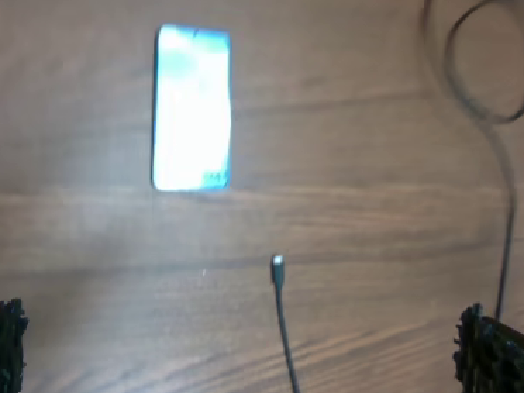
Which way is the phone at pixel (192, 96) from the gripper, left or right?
left
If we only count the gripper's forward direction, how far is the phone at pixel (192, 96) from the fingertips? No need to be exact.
37 centimetres
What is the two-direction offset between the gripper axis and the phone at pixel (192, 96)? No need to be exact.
left: 5 centimetres, down: 6 centimetres
